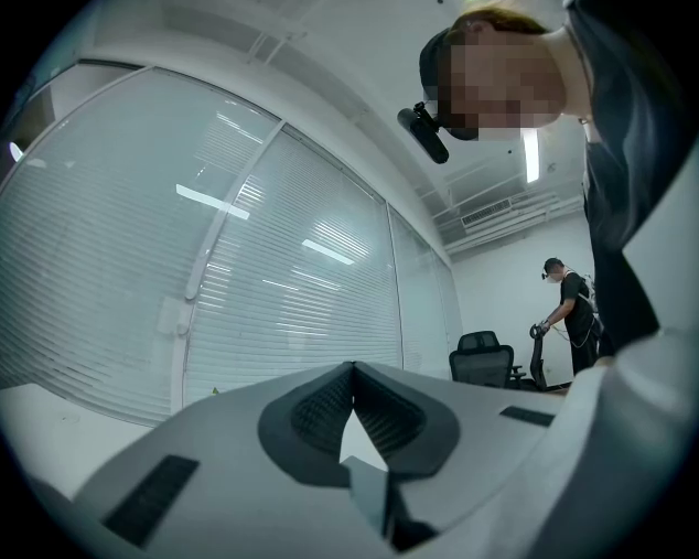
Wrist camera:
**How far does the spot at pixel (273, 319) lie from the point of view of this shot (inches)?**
About 21.3 inches.

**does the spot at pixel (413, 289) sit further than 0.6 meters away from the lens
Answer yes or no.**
Yes

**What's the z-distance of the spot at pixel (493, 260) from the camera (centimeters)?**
Somewhere near 229.8 centimeters.

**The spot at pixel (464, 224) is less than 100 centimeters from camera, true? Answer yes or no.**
No

